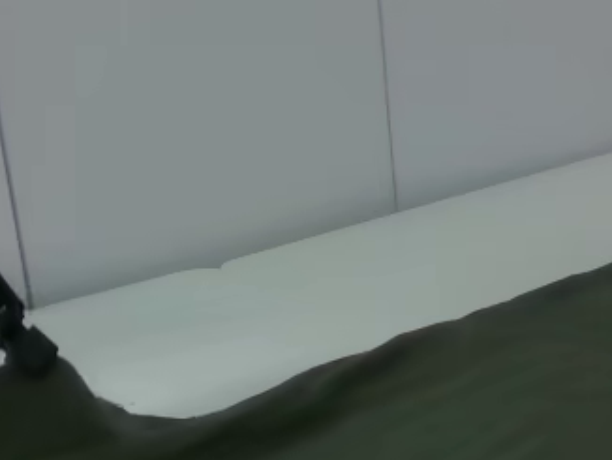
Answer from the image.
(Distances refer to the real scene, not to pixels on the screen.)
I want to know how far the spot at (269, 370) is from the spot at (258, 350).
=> 46 mm.
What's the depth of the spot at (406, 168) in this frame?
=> 1133 mm.
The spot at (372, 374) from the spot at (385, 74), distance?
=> 506 mm.
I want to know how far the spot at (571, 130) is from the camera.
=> 1248 mm.
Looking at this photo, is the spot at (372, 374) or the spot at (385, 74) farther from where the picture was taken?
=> The spot at (385, 74).
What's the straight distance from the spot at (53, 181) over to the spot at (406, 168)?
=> 369 mm.
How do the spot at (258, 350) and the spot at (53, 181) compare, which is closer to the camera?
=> The spot at (258, 350).
